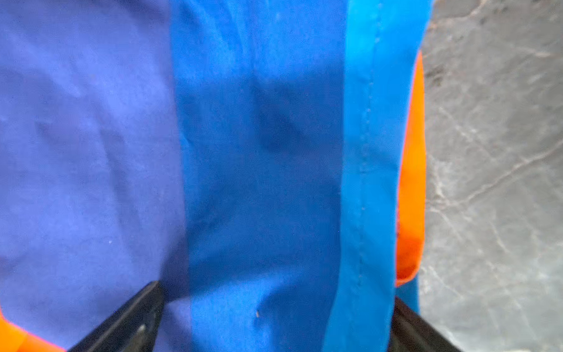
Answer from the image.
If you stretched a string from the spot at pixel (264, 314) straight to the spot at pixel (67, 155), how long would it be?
about 9.9 cm
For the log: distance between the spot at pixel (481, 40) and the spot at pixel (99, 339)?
about 15.2 cm
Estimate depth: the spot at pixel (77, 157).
about 7.8 cm
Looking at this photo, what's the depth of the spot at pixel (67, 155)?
about 7.7 cm
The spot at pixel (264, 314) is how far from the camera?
about 9.0 cm
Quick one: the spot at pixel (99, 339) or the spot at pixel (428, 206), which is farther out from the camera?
the spot at pixel (428, 206)
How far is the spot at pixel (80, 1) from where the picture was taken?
about 6.7 cm
